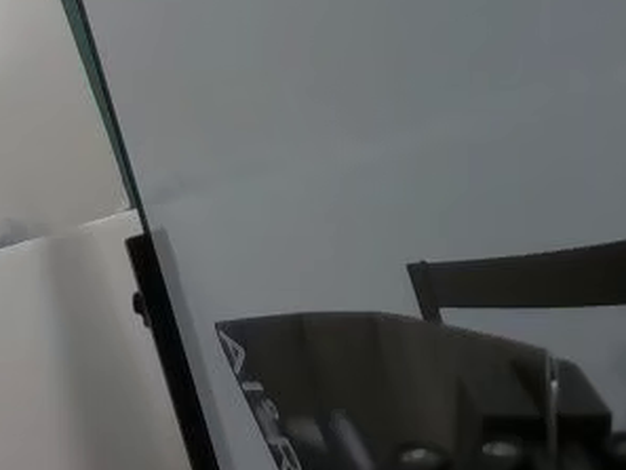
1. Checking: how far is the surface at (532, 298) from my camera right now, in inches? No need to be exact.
About 15 in
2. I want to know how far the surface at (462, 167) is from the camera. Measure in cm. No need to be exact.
About 40 cm
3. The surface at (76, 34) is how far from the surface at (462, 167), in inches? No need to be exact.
About 40 in
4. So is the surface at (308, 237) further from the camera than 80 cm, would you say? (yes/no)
No
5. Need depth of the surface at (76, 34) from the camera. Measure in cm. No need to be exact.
About 135 cm
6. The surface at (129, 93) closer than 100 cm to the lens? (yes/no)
Yes
